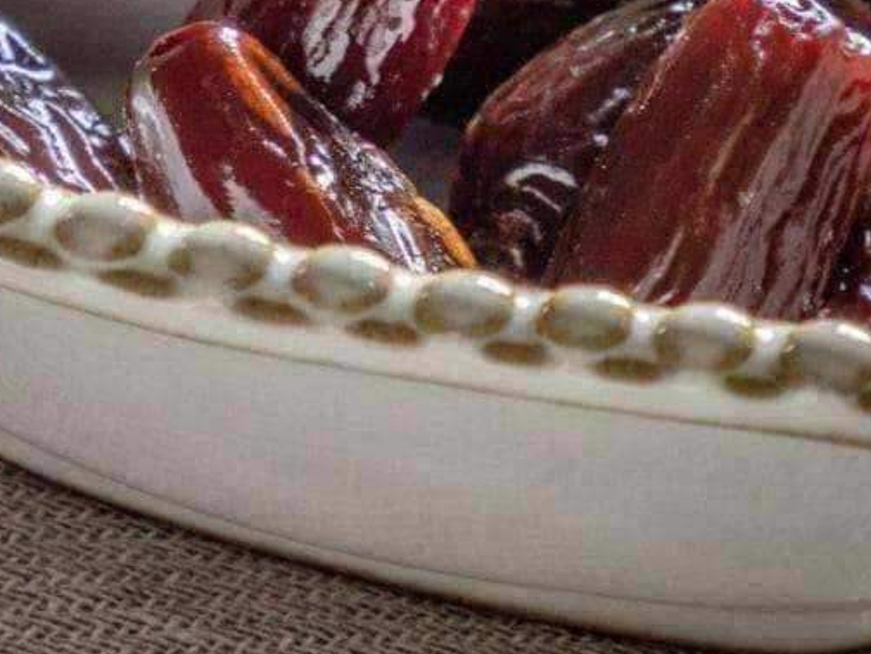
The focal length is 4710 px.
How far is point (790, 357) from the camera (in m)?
0.354
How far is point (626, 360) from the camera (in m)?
0.355
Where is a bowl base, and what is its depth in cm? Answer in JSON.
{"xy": [474, 589], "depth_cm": 40.0}
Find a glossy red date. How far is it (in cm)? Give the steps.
Location: (270, 153)
Opposite edges: (133, 76), (469, 263)
Span in pixels = √((469 - 133)² + (263 - 76)²) = 385 px
Real span ≈ 3.2 cm
Distance = focal length · real span / span in pixels = 4710 · 3.2 / 385 = 39.1 cm
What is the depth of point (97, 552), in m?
0.413
